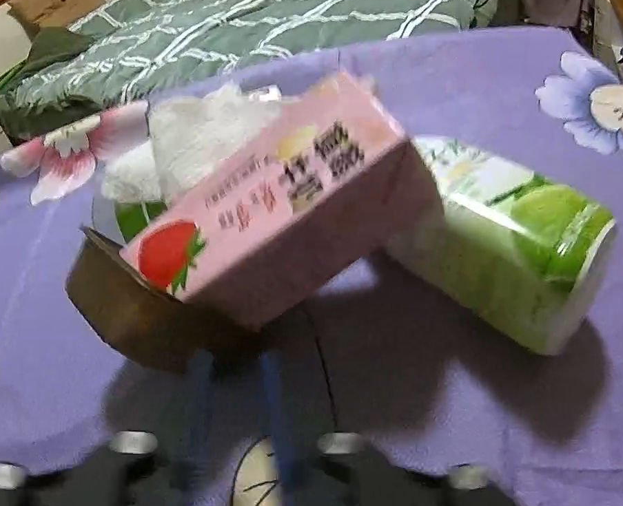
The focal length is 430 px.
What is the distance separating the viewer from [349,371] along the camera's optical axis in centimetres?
16.3

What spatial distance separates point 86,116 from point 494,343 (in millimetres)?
1280

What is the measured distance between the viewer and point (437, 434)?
140 millimetres

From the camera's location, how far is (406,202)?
131 mm

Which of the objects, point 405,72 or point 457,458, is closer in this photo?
point 457,458

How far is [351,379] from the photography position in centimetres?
16.0

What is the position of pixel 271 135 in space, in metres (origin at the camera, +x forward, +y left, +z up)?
(0.147, 0.014, 0.042)

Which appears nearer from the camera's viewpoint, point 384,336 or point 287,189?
point 287,189

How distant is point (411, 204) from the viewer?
0.133 meters

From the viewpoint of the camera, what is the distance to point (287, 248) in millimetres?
129

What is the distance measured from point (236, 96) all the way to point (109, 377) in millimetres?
155

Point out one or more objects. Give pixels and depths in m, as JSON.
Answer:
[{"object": "green packet", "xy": [513, 248], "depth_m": 0.126}, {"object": "pink box", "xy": [272, 213], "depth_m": 0.130}, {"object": "brown tray", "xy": [127, 310], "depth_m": 0.126}]

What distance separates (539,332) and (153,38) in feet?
4.725

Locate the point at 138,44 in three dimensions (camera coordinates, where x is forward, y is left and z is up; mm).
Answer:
(1203, 546, 705)

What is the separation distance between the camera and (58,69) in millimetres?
1323

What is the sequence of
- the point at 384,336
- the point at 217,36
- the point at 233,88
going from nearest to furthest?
the point at 384,336 → the point at 233,88 → the point at 217,36

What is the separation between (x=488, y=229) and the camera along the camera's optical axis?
134 mm

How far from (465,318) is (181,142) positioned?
0.478 ft
